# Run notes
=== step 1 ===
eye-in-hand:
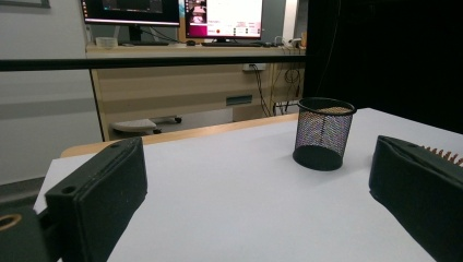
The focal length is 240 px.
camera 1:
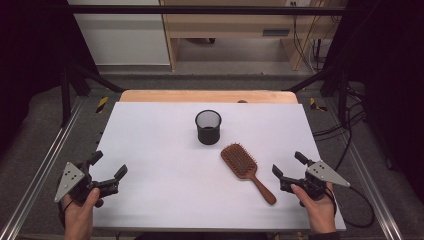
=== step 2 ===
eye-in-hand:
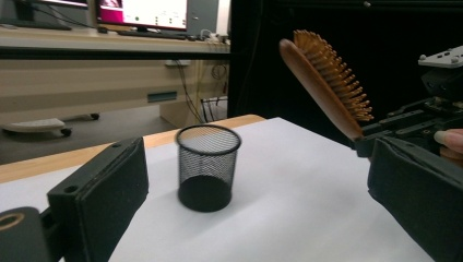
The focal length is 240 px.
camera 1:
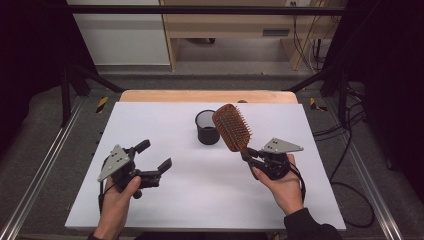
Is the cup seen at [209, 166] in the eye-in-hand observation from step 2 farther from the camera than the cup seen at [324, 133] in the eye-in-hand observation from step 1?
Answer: nope
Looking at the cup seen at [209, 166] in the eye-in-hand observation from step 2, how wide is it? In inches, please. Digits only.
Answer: 3
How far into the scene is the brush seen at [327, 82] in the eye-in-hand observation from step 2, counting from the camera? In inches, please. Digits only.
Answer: 10
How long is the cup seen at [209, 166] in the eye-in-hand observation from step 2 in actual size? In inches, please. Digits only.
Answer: 5
